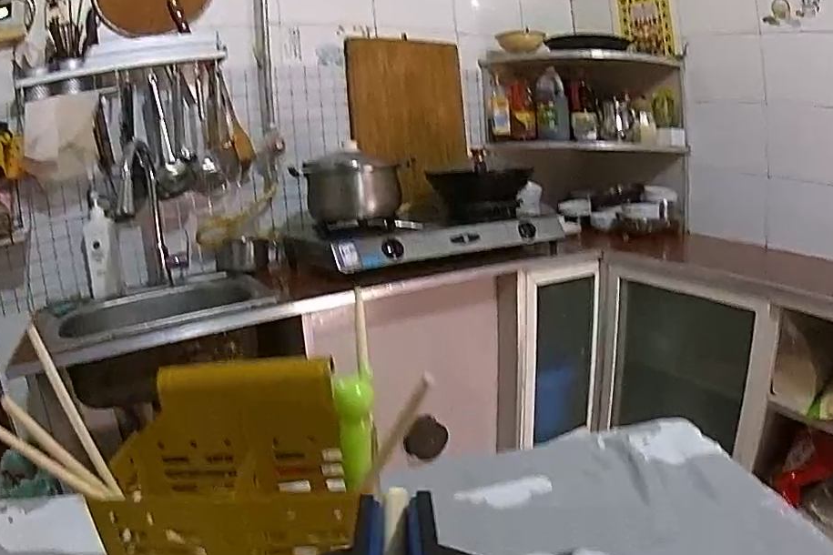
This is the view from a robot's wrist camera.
Query: How wide is the pot located at (350, 186) from the gripper's point of view in centimeters? Leave out the unit.
Result: 23.0
Query: Compute the depth of the yellow basket located at (188, 506) in camera coordinates. I need it in centimeters. Leave out the unit.
Result: 25.0
